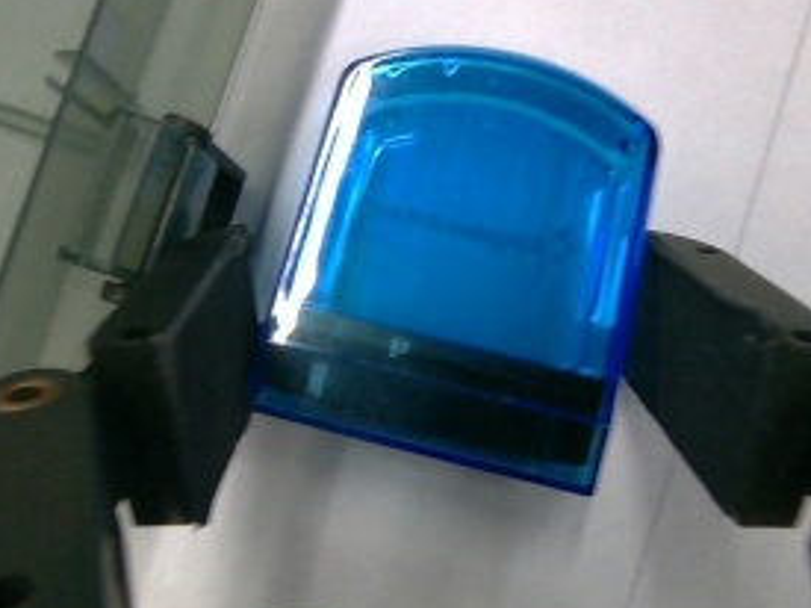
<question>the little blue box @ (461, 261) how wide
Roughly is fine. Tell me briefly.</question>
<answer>A grasp on the little blue box @ (461, 261) requires a jaw opening of about 5 cm.</answer>
